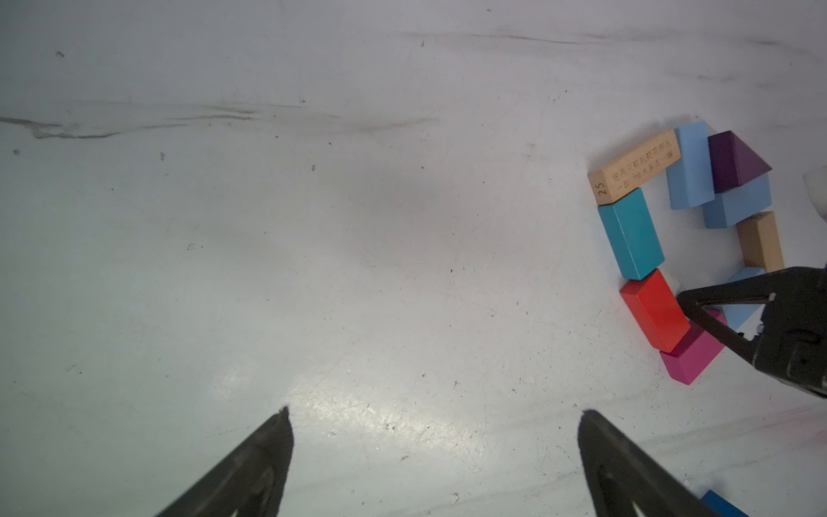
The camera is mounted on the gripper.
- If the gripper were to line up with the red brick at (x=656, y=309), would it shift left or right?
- right
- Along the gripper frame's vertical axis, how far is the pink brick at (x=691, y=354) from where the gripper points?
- down by 8.4 cm
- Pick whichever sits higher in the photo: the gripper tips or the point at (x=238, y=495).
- the gripper tips
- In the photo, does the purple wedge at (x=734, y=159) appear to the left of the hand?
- nope
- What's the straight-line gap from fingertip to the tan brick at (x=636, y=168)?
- 22.6 cm
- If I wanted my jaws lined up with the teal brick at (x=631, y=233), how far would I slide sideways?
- right by 15.5 cm
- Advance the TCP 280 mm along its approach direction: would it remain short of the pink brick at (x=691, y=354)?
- nope
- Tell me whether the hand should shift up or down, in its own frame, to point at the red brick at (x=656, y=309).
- down
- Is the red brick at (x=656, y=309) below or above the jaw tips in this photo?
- above
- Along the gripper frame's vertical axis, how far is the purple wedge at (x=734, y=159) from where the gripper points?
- up by 5.1 cm
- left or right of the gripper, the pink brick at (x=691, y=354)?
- right
